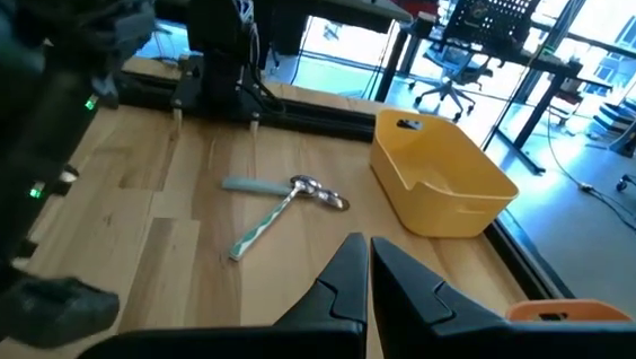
Between the spot at 388,269 and the spot at 227,2, how much farther out is the latter? Answer: Around 37.4 cm deeper.
Between the spot at 392,297 and the spot at 283,235, how much farther out is the latter? Answer: Around 32.0 cm deeper.
Between the spot at 80,32 and the spot at 325,241, how much farther out is the latter? Answer: Around 20.0 cm deeper.
